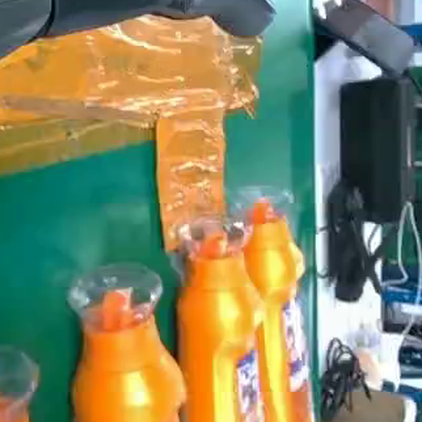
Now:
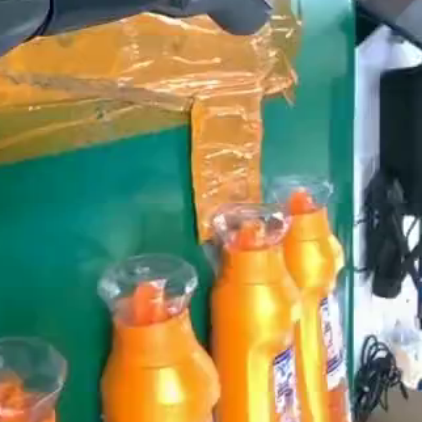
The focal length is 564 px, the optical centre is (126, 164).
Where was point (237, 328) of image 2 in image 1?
[202, 333]
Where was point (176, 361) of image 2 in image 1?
[144, 365]
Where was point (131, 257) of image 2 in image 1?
[99, 268]
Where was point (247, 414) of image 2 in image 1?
[212, 415]
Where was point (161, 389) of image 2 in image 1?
[130, 392]
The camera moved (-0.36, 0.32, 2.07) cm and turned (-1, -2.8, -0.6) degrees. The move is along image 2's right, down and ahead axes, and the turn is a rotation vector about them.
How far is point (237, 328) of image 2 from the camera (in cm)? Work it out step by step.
Match in image 1: (202, 333)
Lens distortion: small
Corrected for the turn = (202, 333) rotated by (1, 2.8, 0.6) degrees = (228, 325)
Shift in x = 228 − 237 = -9 px, too small to triangulate
Depth by eye ≈ 43.9 cm
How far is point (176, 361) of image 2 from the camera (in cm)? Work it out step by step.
Match in image 1: (144, 365)
Lens distortion: small
Corrected for the turn = (144, 365) rotated by (1, 2.8, 0.6) degrees = (169, 355)
Shift in x = 169 − 176 = -7 px, too small to triangulate
Depth by eye ≈ 34.8 cm
